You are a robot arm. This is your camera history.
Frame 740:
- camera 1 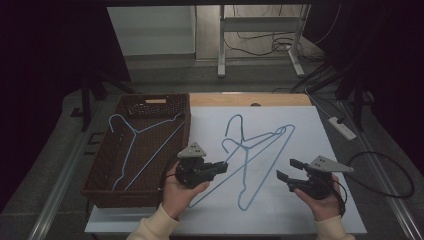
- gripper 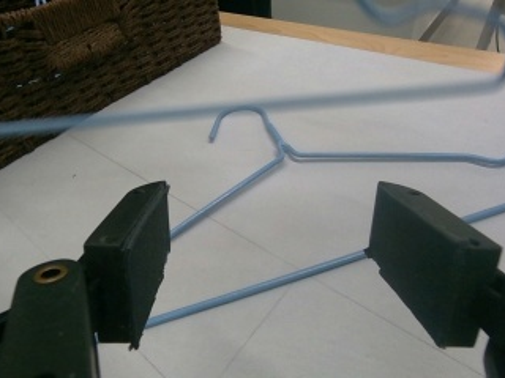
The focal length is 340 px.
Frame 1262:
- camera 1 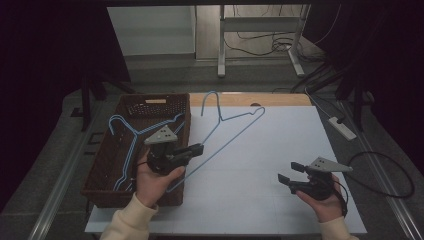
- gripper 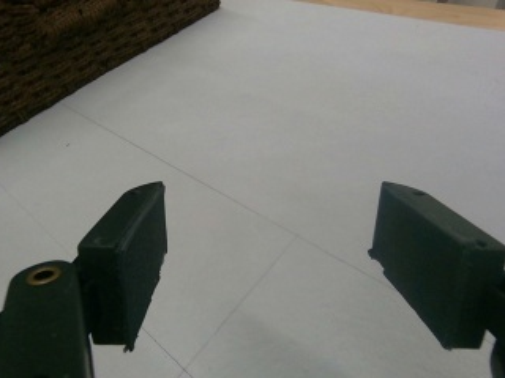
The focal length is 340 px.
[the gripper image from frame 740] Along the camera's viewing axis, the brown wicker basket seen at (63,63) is 32 cm out.
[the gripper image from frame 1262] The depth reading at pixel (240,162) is 25 cm.
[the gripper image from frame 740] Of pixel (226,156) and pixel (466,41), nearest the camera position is pixel (226,156).
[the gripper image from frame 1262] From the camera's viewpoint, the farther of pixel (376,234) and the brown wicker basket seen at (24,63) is the brown wicker basket seen at (24,63).
